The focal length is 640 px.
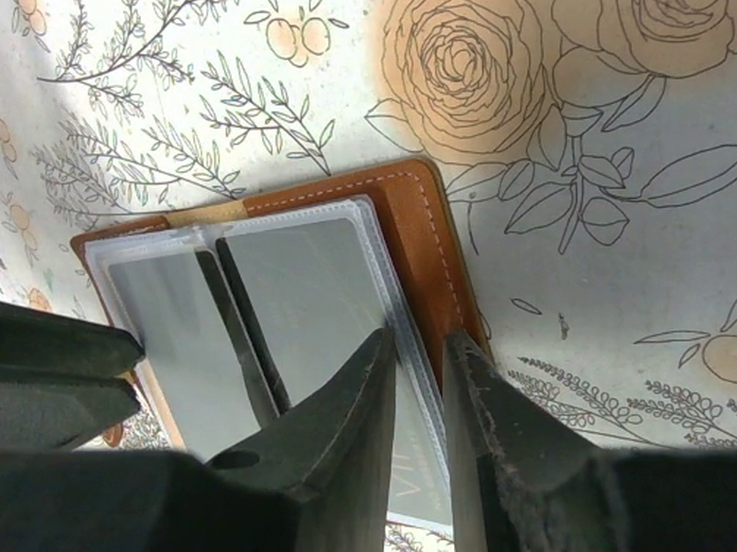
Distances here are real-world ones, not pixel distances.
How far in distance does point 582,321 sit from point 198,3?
12.0 cm

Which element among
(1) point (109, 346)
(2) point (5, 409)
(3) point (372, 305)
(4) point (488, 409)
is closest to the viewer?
(4) point (488, 409)

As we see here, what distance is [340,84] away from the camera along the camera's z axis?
0.472ft

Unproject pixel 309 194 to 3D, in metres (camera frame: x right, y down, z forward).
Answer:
(-0.014, -0.021, 0.162)

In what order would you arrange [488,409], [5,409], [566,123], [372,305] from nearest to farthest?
1. [488,409]
2. [566,123]
3. [372,305]
4. [5,409]

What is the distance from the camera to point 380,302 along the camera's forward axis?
0.515ft

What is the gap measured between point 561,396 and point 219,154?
111mm

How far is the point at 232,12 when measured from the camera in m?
0.155

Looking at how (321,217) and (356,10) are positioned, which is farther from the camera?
(321,217)

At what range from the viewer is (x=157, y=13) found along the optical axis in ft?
0.558

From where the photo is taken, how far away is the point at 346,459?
0.250 ft

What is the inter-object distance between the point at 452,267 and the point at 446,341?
0.017 metres

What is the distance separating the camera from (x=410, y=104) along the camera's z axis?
13.5 cm

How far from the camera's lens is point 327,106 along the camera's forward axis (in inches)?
5.85

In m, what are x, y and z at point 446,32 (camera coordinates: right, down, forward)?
(0.015, -0.048, 0.124)

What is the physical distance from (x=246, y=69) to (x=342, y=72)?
0.030 m

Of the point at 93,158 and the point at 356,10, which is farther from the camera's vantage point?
the point at 93,158

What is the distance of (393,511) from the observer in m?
0.191

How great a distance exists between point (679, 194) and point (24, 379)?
0.563 feet

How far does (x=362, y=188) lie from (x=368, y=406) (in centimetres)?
6.5

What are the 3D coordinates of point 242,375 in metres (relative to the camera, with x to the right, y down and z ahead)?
(-0.039, 0.031, 0.205)

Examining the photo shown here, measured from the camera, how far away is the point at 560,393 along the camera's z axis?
142mm

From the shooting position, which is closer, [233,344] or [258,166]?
[258,166]
